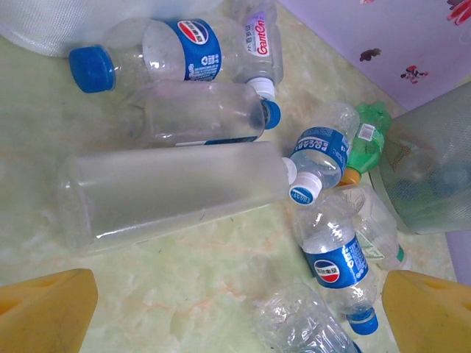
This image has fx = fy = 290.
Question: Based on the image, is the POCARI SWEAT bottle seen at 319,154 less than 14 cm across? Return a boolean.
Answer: true

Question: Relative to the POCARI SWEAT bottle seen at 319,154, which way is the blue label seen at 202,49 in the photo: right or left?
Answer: left

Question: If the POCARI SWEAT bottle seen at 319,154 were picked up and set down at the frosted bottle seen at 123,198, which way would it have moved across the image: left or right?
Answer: left

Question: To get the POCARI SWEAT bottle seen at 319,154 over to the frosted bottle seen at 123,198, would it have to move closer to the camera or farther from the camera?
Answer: closer

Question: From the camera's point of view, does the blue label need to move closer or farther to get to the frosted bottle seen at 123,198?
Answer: closer

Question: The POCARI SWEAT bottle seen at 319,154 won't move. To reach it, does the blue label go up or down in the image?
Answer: down

